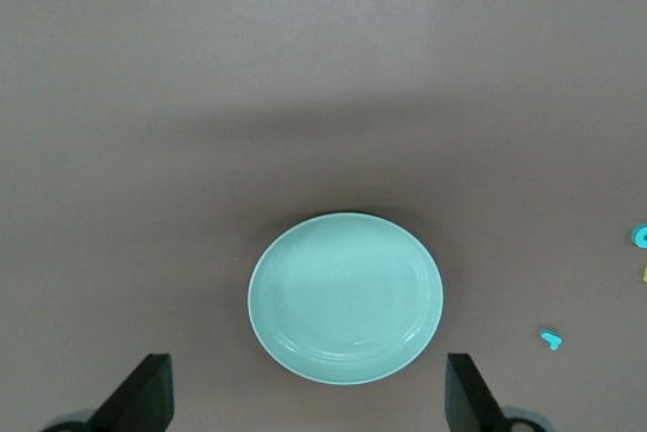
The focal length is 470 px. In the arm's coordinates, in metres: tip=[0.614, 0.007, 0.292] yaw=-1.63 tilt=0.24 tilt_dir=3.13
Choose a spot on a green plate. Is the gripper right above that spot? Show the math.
Green plate: pixel (345, 290)
Where the gripper would land: (324, 152)
Gap right in the image ~ 0.017 m
Gap up in the image ~ -0.147 m
Image right, in the arm's axes = (cos(yaw), sin(yaw)) = (cos(-1.63), sin(-1.63)) = (-0.059, -0.998)
Image up, in the arm's axes = (-sin(yaw), cos(yaw)) = (0.998, -0.059)
Move = gap right * image right + gap up * image up = 0.017 * (-0.059, -0.998) + (-0.147) * (0.998, -0.059) = (-0.148, -0.008) m
Goal = tip + move = (0.614, 0.007) + (-0.148, -0.008) = (0.466, -0.001) m
Length of the move = sqrt((-0.148)**2 + (-0.008)**2) = 0.148 m
Lined up (within 0.02 m)? 0.148 >= 0.02, so no
